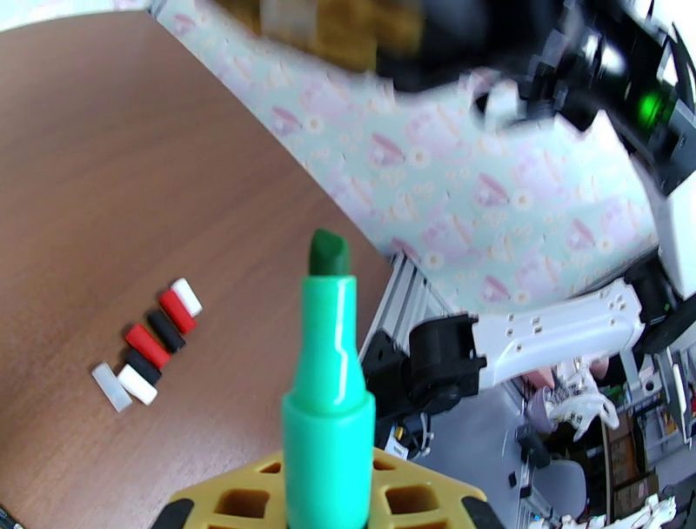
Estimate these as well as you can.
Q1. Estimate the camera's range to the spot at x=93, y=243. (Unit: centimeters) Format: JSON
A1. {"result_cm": 27.4}

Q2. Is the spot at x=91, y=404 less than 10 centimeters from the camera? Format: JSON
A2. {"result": false}

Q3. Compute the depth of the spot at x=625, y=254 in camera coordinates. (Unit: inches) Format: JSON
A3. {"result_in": 20.2}

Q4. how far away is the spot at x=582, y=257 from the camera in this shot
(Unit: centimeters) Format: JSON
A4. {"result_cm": 55.4}

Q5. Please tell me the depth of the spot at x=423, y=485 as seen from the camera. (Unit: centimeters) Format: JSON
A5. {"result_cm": 6.8}

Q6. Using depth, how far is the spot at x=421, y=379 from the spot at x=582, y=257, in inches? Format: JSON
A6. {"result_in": 18.3}

